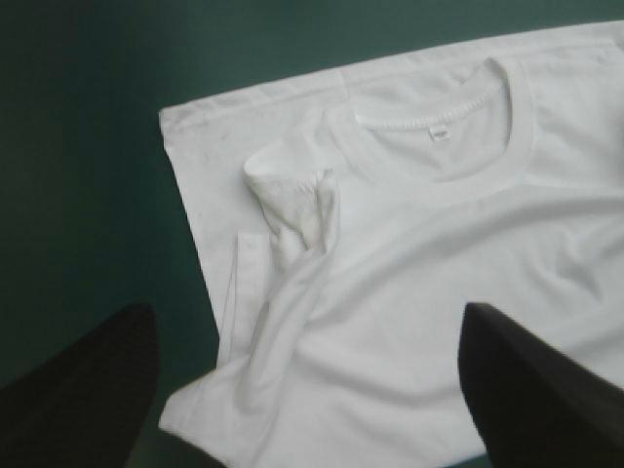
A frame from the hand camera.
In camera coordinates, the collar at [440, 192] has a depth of 16 inches.
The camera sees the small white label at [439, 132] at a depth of 17 inches.
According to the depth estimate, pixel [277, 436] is 14 inches from the camera.
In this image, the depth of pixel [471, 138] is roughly 17 inches.
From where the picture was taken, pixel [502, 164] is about 17 inches away.
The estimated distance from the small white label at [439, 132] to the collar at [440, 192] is 2 inches.
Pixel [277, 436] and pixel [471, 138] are 11 inches apart.
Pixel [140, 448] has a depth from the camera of 14 inches.
